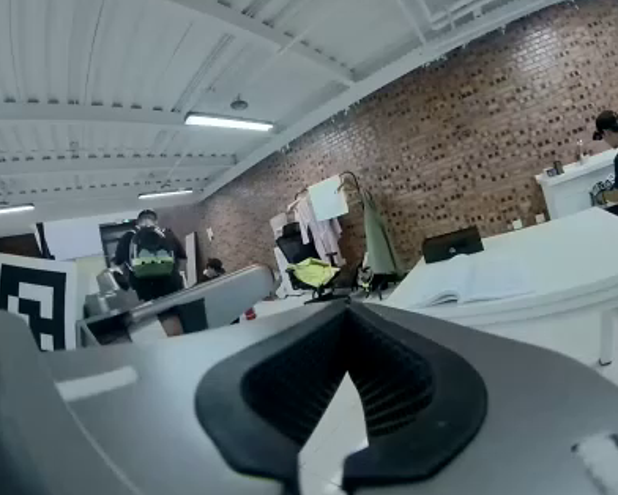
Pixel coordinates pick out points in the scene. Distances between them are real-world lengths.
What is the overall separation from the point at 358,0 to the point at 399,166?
6.039ft

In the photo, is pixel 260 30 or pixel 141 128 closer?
pixel 260 30

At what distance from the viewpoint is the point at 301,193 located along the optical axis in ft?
10.32

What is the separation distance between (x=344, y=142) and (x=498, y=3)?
255.7 cm

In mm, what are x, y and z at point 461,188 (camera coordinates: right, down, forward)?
(1615, -568, 2152)

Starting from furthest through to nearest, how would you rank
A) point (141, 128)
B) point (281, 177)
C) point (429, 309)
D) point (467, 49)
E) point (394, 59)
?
point (281, 177) > point (141, 128) > point (394, 59) > point (467, 49) > point (429, 309)

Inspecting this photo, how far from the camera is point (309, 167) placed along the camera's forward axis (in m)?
3.44

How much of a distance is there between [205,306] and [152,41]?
2518 millimetres

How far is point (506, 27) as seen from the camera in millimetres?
1203

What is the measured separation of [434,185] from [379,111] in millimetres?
1148

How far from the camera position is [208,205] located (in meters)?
5.96

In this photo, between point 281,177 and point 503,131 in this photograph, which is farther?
point 281,177

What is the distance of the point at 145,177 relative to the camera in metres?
4.48

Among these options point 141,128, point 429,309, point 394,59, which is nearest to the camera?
point 429,309

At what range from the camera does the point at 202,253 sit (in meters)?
6.87

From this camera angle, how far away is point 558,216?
1.31 meters

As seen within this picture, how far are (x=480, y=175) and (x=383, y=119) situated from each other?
132.5cm

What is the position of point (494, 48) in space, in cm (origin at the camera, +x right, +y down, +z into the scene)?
(186.6, -194.4, 138.8)

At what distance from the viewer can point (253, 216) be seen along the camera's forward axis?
4712 millimetres

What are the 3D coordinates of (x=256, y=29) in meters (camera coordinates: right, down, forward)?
(-0.528, -1.760, 1.456)

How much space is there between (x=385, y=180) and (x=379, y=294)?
1.35 meters

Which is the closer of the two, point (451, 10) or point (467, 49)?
point (451, 10)

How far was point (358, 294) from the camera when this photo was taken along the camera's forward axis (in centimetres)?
293.3
